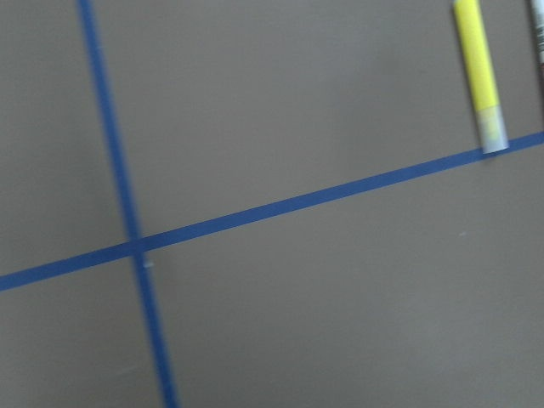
Prompt: So how far away from us is point (x=176, y=285) in this picture?
Options: 6.2 in | 11.2 in
Response: 11.2 in

Prompt: depth of point (x=104, y=150)
Options: 93.7 in | 22.7 in | 46.1 in | 11.2 in
Response: 11.2 in

Prompt: Find the depth of point (x=99, y=320).
Options: 6.2 in | 10.9 in | 3.5 in
Response: 10.9 in

Prompt: Please verify whether the lens is less than 20 in from point (x=213, y=151).
Options: No | Yes
Response: Yes

Prompt: Estimate depth: point (x=70, y=369).
Options: 10.8 in | 4.4 in | 6.9 in | 2.8 in
Response: 10.8 in

